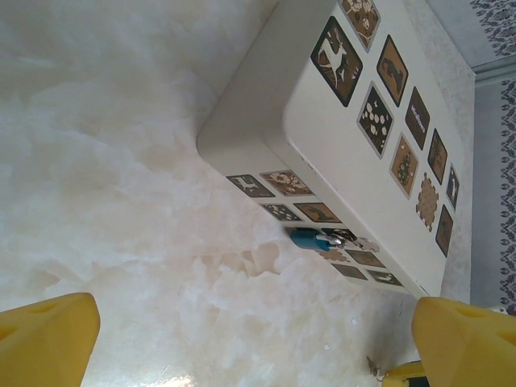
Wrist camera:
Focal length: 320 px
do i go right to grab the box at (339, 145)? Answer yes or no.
yes
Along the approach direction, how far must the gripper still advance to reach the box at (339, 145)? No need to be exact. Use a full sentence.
The approach-axis offset between the TCP and the box at (339, 145) is 11 cm.
